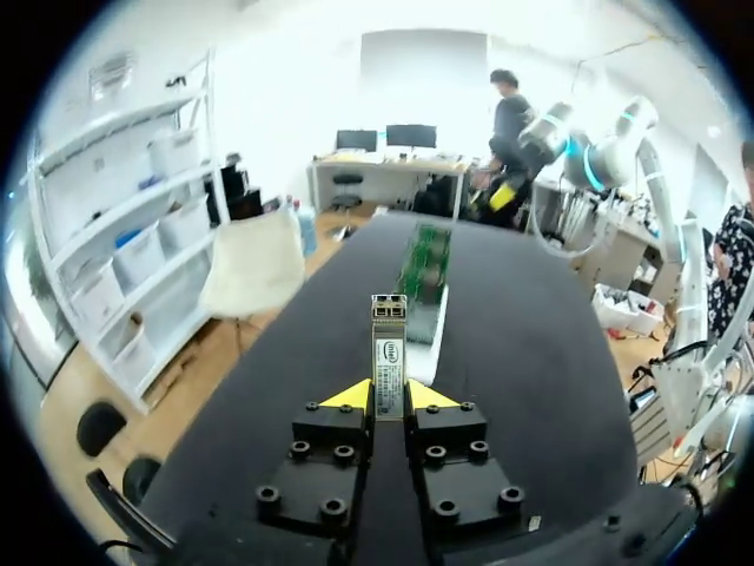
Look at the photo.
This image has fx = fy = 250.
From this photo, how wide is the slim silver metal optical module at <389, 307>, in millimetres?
The span of the slim silver metal optical module at <389, 307> from edge to edge is 14 millimetres.

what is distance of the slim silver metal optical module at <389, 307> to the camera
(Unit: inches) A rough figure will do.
The distance from the camera to the slim silver metal optical module at <389, 307> is 4 inches.

